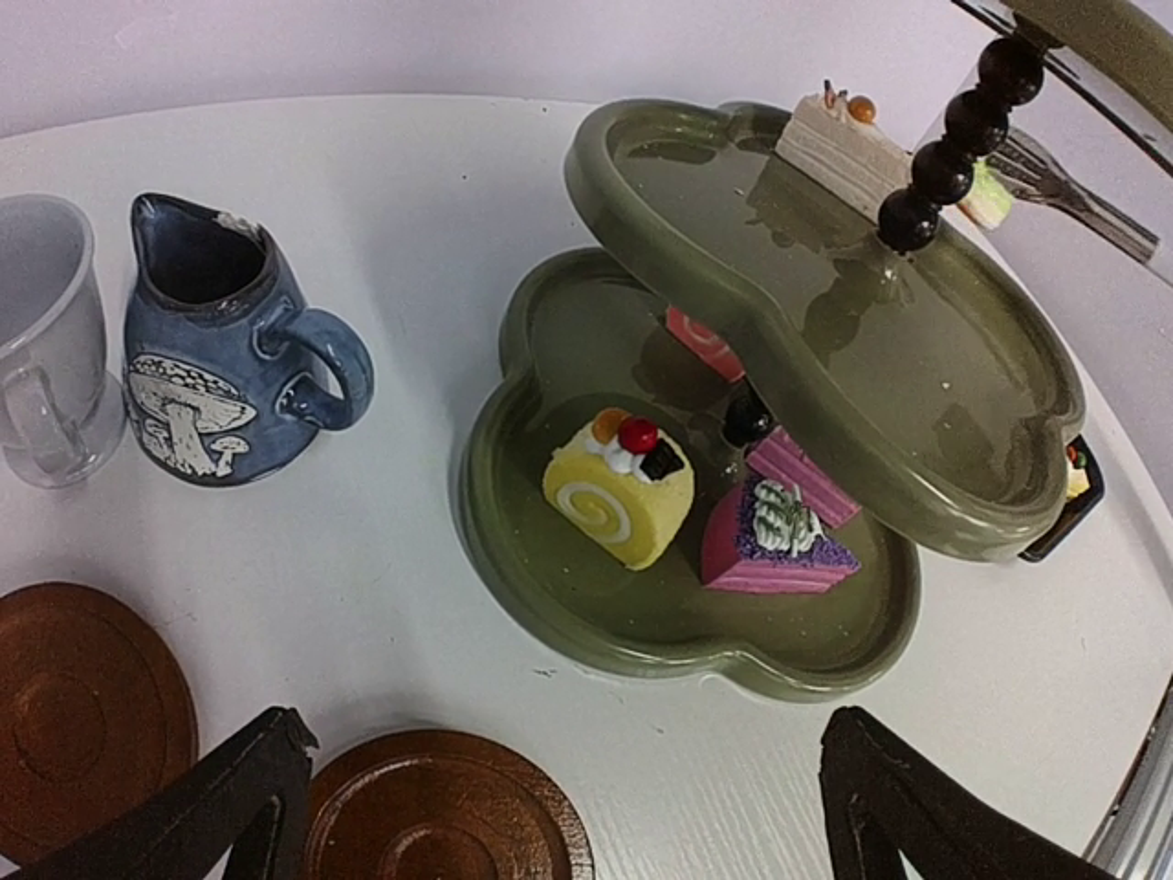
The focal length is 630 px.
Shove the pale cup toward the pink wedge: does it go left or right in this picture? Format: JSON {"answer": "right"}
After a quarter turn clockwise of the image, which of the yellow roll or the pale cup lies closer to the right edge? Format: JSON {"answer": "the pale cup"}
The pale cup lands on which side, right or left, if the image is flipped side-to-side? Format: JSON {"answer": "right"}
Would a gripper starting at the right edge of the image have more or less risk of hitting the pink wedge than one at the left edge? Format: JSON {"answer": "more"}
